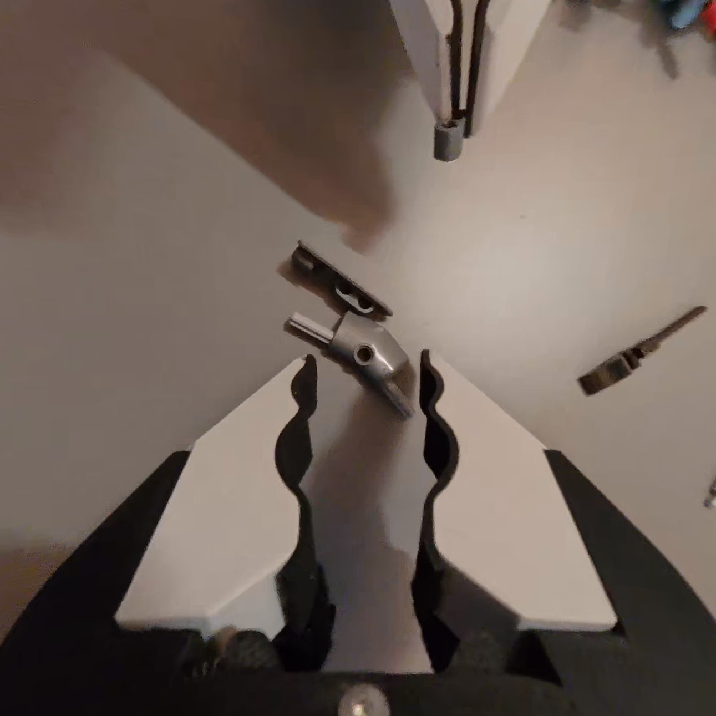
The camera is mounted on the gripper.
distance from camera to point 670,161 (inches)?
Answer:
7.2 in
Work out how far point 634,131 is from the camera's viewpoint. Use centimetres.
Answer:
18.2 cm
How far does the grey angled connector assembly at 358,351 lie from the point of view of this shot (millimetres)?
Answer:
156 mm
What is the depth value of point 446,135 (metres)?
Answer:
0.124 m
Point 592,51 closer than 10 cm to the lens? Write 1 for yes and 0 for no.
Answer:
0
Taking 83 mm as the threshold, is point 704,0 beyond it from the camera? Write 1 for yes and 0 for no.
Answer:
1
